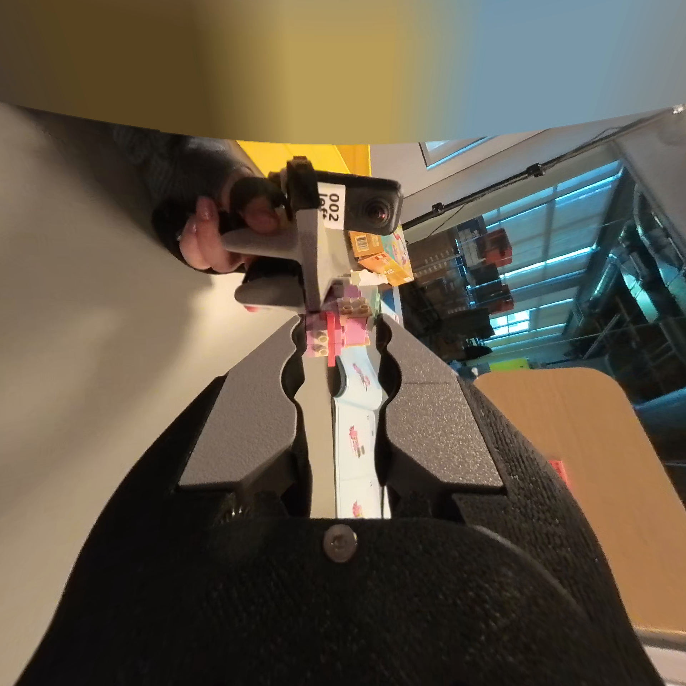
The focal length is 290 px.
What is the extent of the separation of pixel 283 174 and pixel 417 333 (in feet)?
13.332

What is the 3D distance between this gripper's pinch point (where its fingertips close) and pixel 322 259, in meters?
0.032

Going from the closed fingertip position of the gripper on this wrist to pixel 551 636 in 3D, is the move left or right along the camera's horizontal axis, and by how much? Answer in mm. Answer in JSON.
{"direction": "right", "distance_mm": 29}

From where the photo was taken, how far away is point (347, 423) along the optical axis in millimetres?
403

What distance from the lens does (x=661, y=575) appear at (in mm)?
357

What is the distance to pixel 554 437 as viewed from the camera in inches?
18.24

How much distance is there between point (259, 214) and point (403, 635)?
0.182m

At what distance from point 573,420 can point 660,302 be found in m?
4.486

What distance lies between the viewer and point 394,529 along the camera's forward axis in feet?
0.170

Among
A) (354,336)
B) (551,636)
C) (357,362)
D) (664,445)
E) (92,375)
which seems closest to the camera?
(551,636)

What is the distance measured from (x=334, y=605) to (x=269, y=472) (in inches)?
1.18

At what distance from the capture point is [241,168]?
19.7 cm

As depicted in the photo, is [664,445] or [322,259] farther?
[664,445]

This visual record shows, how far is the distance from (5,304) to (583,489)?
632mm

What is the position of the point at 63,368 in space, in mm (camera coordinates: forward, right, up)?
(155, -151, -14)

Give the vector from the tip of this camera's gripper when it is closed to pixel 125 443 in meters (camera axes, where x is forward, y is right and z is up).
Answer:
(0.019, -0.130, -0.074)

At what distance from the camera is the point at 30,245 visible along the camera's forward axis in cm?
15.5

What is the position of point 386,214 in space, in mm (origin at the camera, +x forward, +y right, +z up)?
(255, 38, 114)

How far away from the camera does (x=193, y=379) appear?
0.220m

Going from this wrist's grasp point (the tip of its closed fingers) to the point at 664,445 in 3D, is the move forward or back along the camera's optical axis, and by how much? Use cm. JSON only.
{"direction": "forward", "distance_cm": 368.6}

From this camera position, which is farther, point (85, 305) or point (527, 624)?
point (85, 305)

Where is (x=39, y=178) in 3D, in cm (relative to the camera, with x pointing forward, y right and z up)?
(16.6, -17.5, 9.5)

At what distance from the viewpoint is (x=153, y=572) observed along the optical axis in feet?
0.153

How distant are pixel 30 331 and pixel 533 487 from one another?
0.222 meters

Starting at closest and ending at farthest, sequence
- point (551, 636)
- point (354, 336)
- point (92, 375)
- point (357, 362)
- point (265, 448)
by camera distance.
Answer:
1. point (551, 636)
2. point (265, 448)
3. point (354, 336)
4. point (92, 375)
5. point (357, 362)

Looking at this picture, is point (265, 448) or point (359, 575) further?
point (265, 448)

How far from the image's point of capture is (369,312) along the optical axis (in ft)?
0.438
